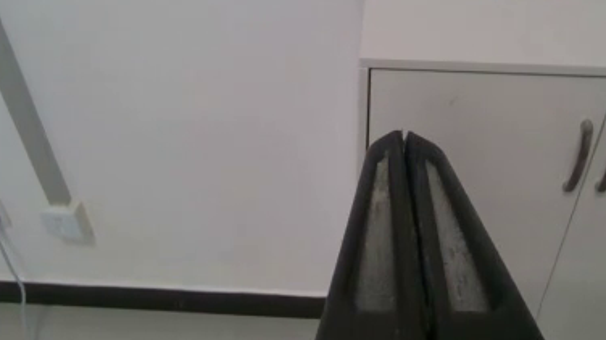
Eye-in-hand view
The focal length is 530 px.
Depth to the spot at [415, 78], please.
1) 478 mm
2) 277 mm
1
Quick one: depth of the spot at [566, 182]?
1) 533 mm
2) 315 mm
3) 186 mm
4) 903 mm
1
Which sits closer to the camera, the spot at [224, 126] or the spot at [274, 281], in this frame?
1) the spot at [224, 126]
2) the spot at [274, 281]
1
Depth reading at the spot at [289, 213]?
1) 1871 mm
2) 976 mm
2
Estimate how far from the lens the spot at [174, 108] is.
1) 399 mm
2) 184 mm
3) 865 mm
3
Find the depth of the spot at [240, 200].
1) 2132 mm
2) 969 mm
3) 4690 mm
2
